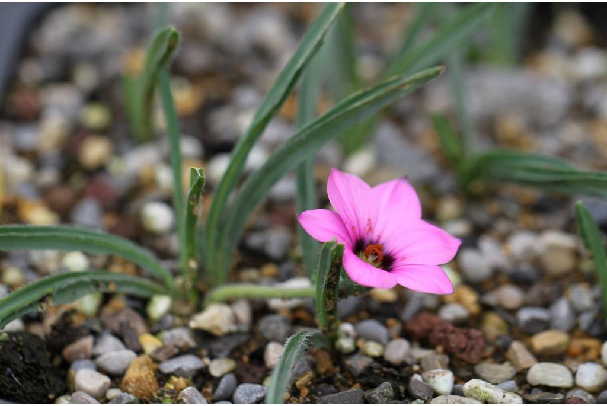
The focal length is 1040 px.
distance from camera to the dark stone at [345, 397] ... 19 cm
direct distance point [383, 220]–the green leaf at [309, 147] ... 2 cm
line length the pink flower at [382, 235] to the gray pebble at [181, 365] ... 5 cm
depth of the pink flower at [382, 235] ... 19 cm
extra camera distance point [502, 295] compared to the small rock at [488, 392] ... 3 cm
